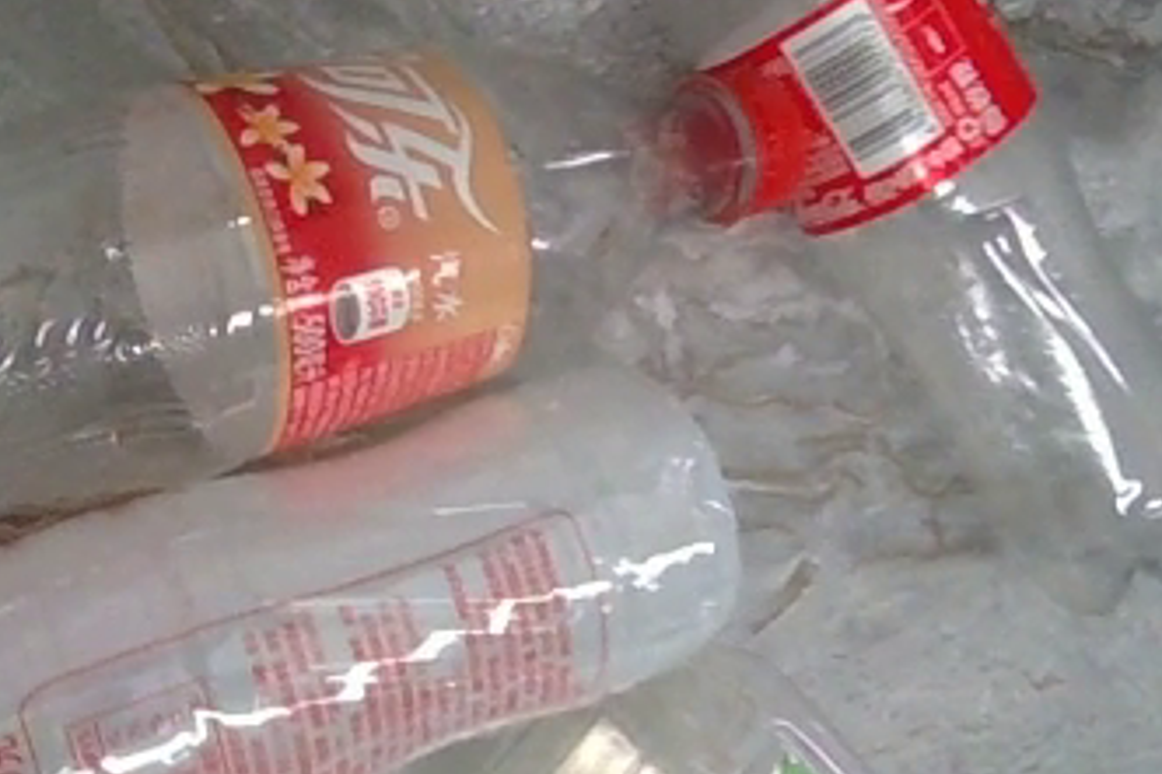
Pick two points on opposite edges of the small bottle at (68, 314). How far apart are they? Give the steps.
Real span ≈ 5.6 cm
Opposite edges: (38, 126), (99, 499)
Span in pixels = √((99 − 38)² + (499 − 126)²) = 378 px
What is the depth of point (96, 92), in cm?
25.0
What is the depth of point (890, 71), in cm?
28.3
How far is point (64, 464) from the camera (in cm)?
19.9
